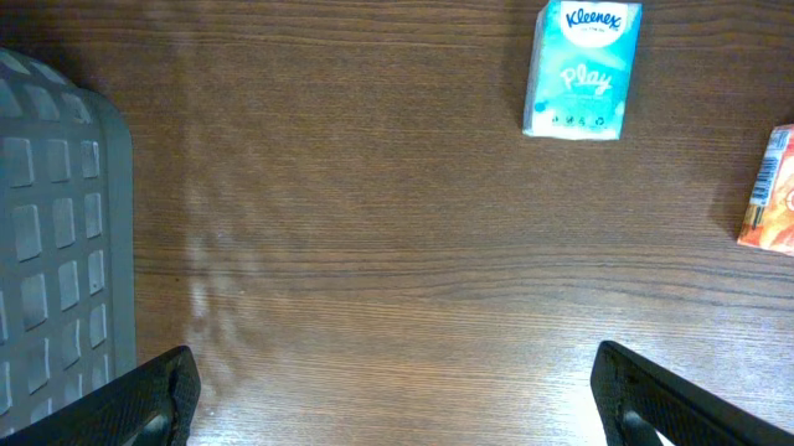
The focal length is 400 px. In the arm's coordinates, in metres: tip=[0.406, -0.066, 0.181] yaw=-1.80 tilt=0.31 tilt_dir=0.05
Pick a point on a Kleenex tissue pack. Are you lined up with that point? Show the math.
Kleenex tissue pack: at (588, 30)
Going straight down, the gripper lands at: (420, 228)
Error right in the picture ~ 0.093 m
Error up in the picture ~ 0.122 m
Picture right, in the arm's axes = (cos(yaw), sin(yaw)) = (cos(-1.80), sin(-1.80)) = (-0.227, -0.974)
Picture up, in the arm's axes = (-sin(yaw), cos(yaw)) = (0.974, -0.227)
Move = error right * picture right + error up * picture up = 0.093 * (-0.227, -0.974) + 0.122 * (0.974, -0.227) = (0.098, -0.118) m
Goal = tip + move = (0.406, -0.066) + (0.098, -0.118) = (0.504, -0.184) m
Length of the move = sqrt(0.098**2 + (-0.118)**2) = 0.153 m
Lined up (within 0.02 m)? 0.153 >= 0.02, so no
